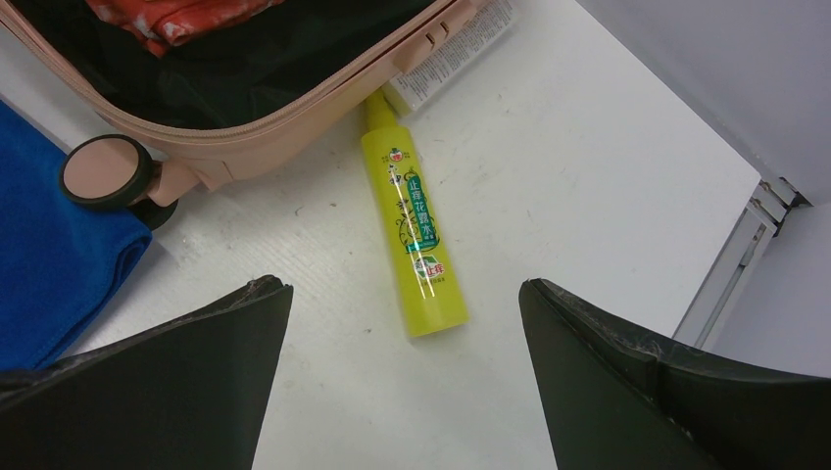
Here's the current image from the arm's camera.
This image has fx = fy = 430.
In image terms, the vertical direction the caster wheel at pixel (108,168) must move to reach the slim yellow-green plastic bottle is down.
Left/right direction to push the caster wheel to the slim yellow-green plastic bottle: right.
